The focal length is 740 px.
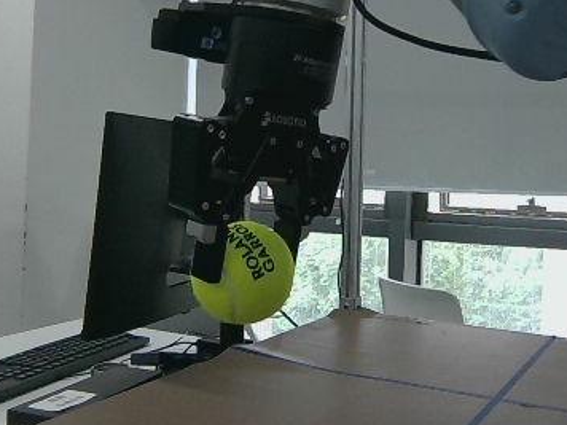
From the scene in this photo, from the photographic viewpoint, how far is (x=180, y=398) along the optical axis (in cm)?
90.6

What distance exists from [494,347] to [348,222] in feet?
1.28

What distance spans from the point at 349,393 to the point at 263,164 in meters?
0.53

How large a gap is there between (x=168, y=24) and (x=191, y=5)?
2.1cm

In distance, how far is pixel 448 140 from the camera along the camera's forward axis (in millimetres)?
2625

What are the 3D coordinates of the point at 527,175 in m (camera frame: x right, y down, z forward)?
(0.846, -0.125, 2.509)

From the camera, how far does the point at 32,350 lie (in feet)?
4.77

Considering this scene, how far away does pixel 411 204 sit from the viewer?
2892 millimetres

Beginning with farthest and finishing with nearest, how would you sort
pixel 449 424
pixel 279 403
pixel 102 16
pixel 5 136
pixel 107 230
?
pixel 102 16, pixel 5 136, pixel 107 230, pixel 279 403, pixel 449 424

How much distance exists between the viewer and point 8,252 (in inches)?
94.32

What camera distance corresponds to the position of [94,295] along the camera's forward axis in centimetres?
103.3

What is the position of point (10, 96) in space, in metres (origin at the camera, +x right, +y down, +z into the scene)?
(-0.862, -0.370, 2.382)

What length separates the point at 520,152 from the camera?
2.52 metres

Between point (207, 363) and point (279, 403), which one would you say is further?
point (207, 363)

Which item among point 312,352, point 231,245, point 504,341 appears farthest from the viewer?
point 504,341

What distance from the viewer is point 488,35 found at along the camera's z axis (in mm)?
390

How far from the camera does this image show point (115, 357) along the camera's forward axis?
4.835 feet

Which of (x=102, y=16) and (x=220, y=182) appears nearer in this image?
(x=220, y=182)

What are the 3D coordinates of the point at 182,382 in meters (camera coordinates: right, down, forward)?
(-0.126, 0.213, 0.963)

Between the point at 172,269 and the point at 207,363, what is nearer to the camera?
the point at 207,363

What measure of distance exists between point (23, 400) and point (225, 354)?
0.36 metres

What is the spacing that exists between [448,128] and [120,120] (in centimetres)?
179.3

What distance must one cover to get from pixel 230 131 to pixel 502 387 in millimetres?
668
